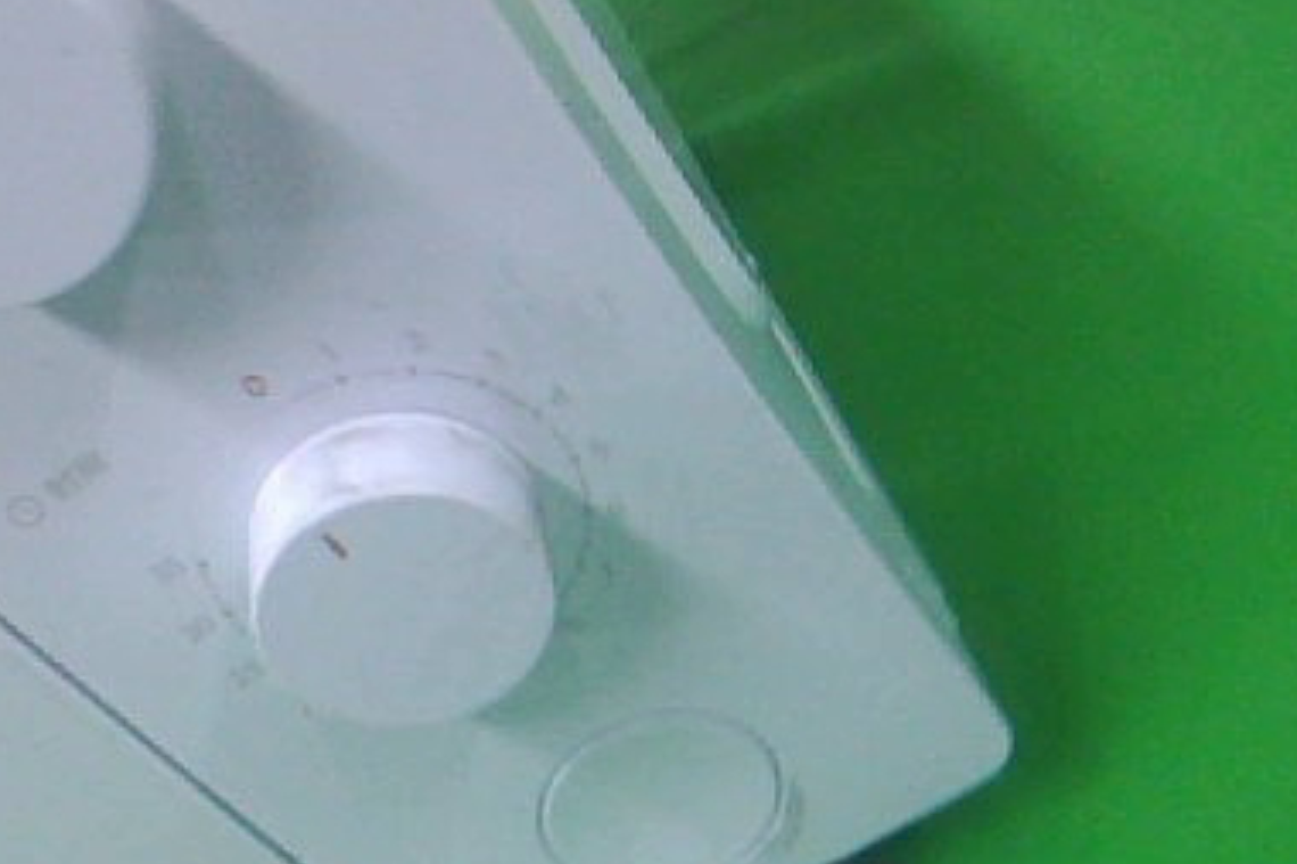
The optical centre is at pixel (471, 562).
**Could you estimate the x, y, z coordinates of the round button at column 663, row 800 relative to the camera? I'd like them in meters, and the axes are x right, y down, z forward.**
(0.027, 0.034, 0.241)

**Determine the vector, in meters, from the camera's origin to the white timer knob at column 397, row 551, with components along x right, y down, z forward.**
(-0.008, -0.001, 0.195)

